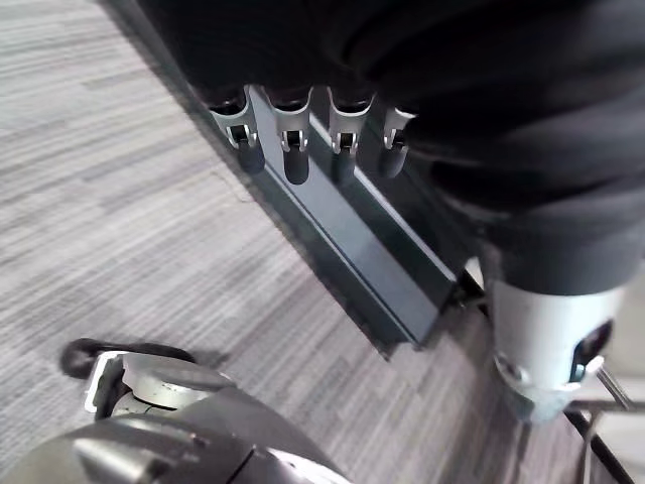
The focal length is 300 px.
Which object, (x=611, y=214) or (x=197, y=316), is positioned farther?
(x=197, y=316)

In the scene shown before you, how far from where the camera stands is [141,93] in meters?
0.658

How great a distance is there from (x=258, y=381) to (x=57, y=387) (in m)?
0.305

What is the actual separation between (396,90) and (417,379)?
0.801 m

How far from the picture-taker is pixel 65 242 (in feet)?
1.679

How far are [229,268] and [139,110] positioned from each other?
0.381 metres

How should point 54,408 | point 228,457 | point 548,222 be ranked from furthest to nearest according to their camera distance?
point 54,408 > point 228,457 > point 548,222

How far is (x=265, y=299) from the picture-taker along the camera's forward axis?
650 millimetres

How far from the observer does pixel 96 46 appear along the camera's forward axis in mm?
643

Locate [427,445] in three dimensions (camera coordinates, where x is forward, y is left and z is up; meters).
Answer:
(0.706, -0.222, -0.446)

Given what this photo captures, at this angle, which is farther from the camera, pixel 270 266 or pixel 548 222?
pixel 270 266

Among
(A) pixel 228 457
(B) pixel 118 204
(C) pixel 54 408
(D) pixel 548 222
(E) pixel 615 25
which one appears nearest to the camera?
(E) pixel 615 25

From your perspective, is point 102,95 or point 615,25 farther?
point 102,95

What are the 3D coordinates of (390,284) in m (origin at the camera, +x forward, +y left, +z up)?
(0.646, -0.125, -0.071)

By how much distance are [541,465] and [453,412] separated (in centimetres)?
35.2

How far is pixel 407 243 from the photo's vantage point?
0.716m

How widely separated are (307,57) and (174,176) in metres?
0.654

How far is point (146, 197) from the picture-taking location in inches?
23.43

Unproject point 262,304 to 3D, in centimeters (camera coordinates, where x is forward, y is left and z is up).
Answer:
(64.3, 14.5, -11.1)

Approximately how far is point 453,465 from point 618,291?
0.838 meters

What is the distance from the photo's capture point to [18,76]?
55.2cm

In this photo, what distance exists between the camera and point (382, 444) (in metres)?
0.655

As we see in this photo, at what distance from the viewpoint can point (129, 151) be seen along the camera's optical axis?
1.989 ft
